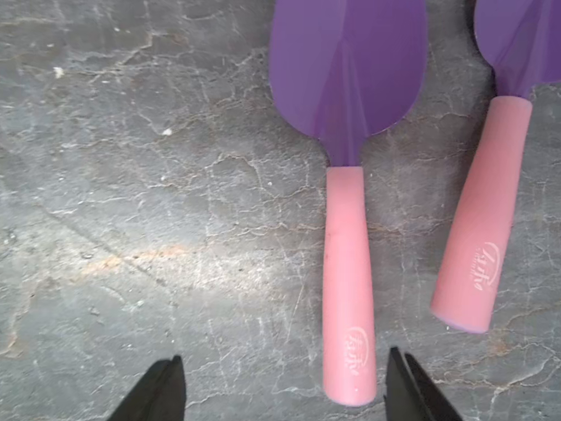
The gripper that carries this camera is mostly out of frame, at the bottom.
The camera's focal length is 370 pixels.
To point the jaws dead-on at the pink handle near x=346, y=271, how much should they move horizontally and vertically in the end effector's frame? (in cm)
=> Move 3.0 cm right and 2.3 cm down.
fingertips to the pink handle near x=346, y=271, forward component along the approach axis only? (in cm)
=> About 7.3 cm, forward only.
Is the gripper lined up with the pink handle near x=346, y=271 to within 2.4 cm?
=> no
